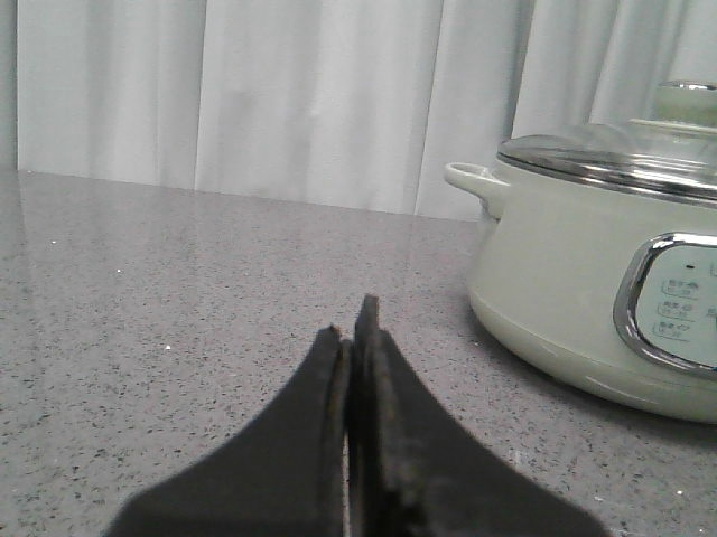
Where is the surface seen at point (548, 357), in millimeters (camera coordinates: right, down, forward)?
(114, 69, 334)

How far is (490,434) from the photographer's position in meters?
0.29

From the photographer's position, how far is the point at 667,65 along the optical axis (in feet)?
2.42

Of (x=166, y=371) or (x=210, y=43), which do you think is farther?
(x=210, y=43)

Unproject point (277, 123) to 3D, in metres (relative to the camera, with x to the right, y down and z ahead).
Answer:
(-0.113, -0.165, 0.756)

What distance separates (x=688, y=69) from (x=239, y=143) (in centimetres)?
60.5

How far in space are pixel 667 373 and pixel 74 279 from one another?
416mm

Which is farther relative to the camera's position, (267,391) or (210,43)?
(210,43)

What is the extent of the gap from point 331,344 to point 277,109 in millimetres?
675

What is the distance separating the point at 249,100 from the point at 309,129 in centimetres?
8.9

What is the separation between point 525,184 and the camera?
0.34 m

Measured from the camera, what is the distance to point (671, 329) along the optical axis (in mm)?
285

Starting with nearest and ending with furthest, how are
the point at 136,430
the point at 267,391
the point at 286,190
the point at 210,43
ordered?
the point at 136,430
the point at 267,391
the point at 210,43
the point at 286,190

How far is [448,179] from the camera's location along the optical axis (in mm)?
386

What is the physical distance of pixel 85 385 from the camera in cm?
29.8

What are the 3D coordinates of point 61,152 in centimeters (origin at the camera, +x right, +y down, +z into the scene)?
(-41.6, -12.7, 77.3)

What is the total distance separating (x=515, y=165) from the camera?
359mm

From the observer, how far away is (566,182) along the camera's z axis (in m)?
0.32

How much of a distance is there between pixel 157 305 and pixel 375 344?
0.33 metres

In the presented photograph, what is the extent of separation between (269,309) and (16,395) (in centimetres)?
17.6

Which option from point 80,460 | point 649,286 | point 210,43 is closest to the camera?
point 80,460

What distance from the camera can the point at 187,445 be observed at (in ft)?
0.85

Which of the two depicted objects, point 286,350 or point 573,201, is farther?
point 286,350
